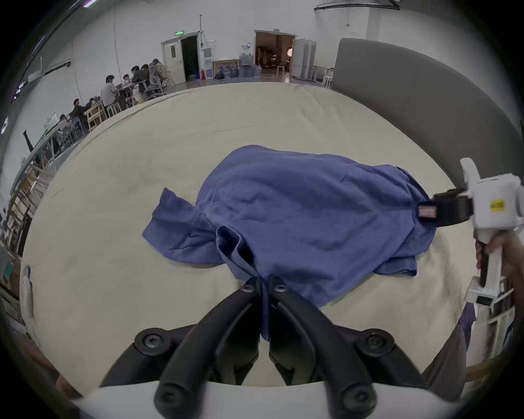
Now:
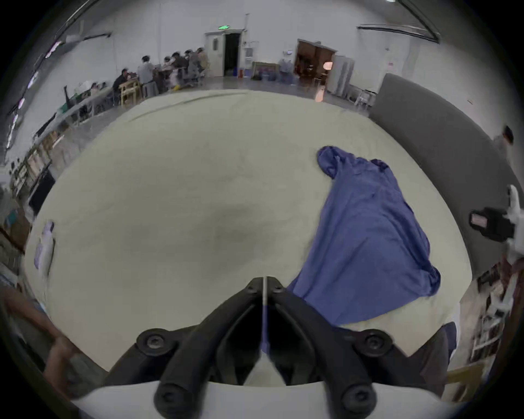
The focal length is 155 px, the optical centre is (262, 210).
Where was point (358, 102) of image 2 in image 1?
[325, 82]
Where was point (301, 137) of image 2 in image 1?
[235, 116]
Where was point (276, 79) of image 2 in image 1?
[239, 74]
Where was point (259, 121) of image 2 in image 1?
[190, 113]
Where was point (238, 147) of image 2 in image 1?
[154, 148]
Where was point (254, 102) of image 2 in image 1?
[194, 96]
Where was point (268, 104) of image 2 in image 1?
[209, 94]
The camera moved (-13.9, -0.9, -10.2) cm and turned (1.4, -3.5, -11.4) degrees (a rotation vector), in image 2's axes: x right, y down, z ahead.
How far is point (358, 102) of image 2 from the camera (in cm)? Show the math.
In image 1: (325, 82)
Lens distortion: too large to triangulate
Depth by eye ≈ 416.0 cm
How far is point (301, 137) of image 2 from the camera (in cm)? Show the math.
In image 1: (235, 116)
Lens distortion: too large to triangulate
Depth by eye ≈ 50.8 cm
